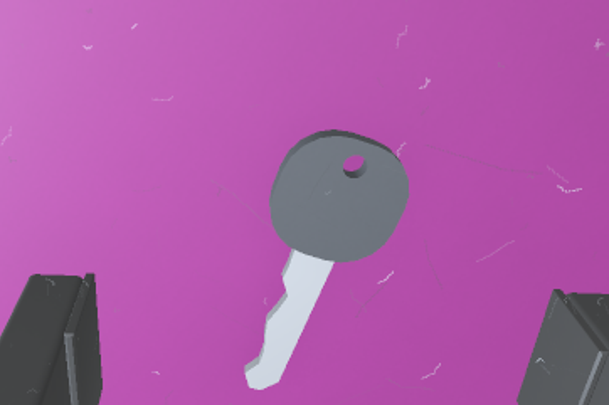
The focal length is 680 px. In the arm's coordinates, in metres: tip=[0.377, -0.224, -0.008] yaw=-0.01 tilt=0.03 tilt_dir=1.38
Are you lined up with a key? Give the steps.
Key: at (325, 229)
Going straight down, the gripper lands at: (303, 270)
Error right in the image ≈ 0.003 m
Error up in the image ≈ 0.008 m
Image right, in the arm's axes = (cos(yaw), sin(yaw)) = (cos(-0.01), sin(-0.01)) = (1.000, -0.010)
Image up, in the arm's axes = (-sin(yaw), cos(yaw)) = (0.010, 1.000)
Move = error right * image right + error up * image up = 0.003 * (1.000, -0.010) + 0.008 * (0.010, 1.000) = (0.003, 0.008) m
Goal = tip + move = (0.377, -0.224) + (0.003, 0.008) = (0.380, -0.216) m
Length of the move = sqrt(0.003^2 + 0.008^2) = 0.009 m
Lined up (within 0.02 m)? 0.009 < 0.02, so yes
